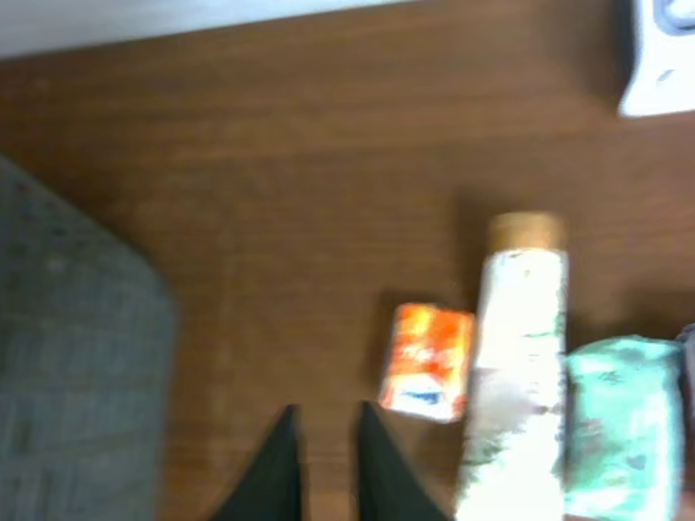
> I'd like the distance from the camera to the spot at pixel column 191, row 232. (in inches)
16.7 inches
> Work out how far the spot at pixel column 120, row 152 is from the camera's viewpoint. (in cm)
46.1 centimeters
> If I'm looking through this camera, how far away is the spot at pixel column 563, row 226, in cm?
36.8 centimeters
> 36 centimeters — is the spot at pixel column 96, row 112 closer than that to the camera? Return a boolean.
False
